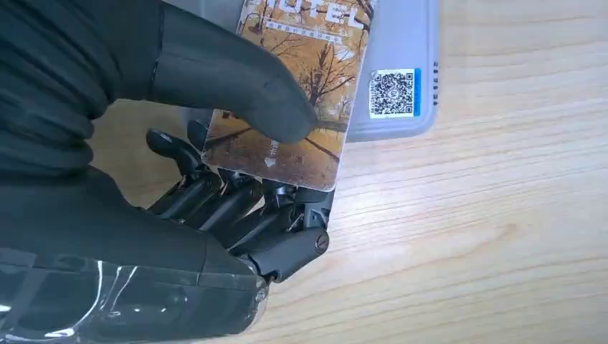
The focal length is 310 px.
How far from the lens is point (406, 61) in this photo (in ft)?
0.498

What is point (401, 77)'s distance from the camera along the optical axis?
0.153m

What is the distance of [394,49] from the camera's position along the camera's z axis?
15.1 centimetres

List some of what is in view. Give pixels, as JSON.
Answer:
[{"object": "QR sticker", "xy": [393, 94]}, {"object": "card", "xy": [331, 97]}]
